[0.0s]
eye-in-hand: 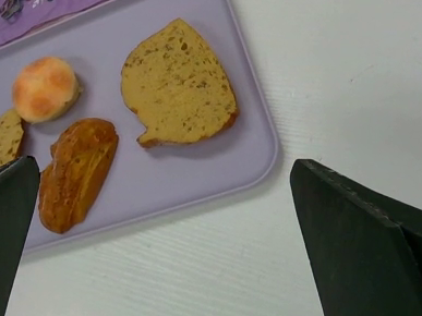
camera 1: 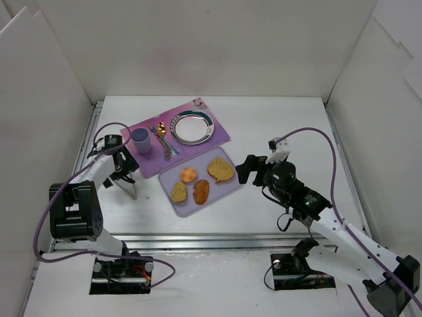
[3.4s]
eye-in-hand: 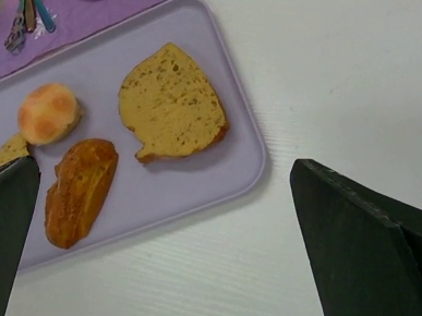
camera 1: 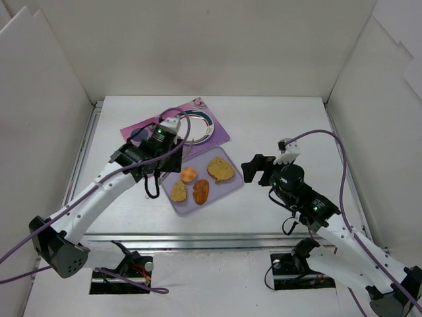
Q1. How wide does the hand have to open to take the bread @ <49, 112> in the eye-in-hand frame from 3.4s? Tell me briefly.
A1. roughly 2.7 inches

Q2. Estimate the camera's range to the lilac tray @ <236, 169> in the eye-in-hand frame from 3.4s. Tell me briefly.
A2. 14.5 inches, roughly.

